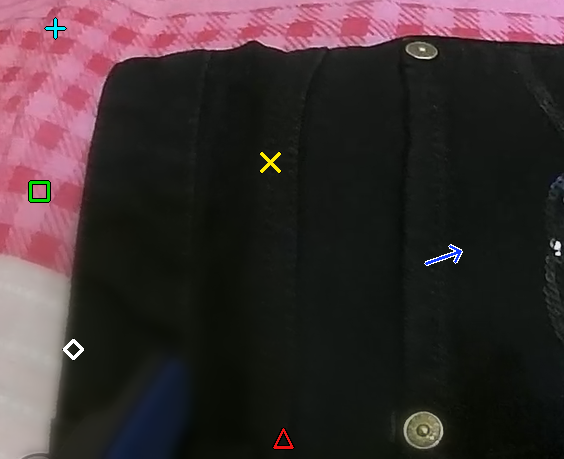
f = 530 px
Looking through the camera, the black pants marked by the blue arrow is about 5.2 in away.
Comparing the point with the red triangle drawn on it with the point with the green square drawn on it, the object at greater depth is the point with the green square drawn on it.
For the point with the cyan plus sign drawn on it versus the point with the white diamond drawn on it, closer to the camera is the point with the white diamond drawn on it.
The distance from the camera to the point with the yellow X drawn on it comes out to 5.8 in.
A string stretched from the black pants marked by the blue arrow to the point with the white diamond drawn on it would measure 4.3 in.
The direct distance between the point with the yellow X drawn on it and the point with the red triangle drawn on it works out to 2.9 in.
